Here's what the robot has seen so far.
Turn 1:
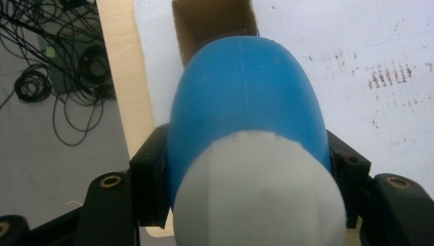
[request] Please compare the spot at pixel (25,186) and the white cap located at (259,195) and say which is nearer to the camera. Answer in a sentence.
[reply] Between the spot at pixel (25,186) and the white cap located at (259,195), the one closer to the camera is the white cap located at (259,195).
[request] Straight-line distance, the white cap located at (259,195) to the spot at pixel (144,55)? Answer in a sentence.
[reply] Between the white cap located at (259,195) and the spot at pixel (144,55), the distance is 47.6 cm.
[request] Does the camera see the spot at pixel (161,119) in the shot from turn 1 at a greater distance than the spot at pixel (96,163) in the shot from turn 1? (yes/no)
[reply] no
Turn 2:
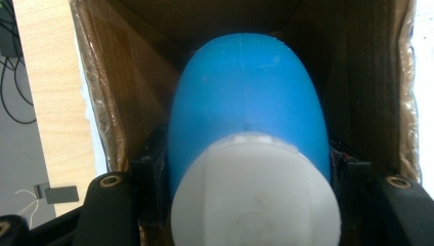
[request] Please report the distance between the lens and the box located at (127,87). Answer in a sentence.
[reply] The camera depth at the box located at (127,87) is 7.6 cm.
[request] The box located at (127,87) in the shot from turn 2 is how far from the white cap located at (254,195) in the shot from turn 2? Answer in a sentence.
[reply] The 3D distance between the white cap located at (254,195) in the shot from turn 2 and the box located at (127,87) in the shot from turn 2 comes to 5.4 cm.
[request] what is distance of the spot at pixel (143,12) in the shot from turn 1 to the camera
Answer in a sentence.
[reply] The range from the camera to the spot at pixel (143,12) in the shot from turn 1 is 46.4 cm.
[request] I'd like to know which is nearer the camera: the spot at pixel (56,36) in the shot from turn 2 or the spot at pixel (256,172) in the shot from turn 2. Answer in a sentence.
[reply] The spot at pixel (56,36) in the shot from turn 2 and the spot at pixel (256,172) in the shot from turn 2 differ in depth, and the closer of them is the spot at pixel (256,172) in the shot from turn 2.
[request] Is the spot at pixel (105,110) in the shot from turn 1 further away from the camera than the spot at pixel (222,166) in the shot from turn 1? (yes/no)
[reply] yes
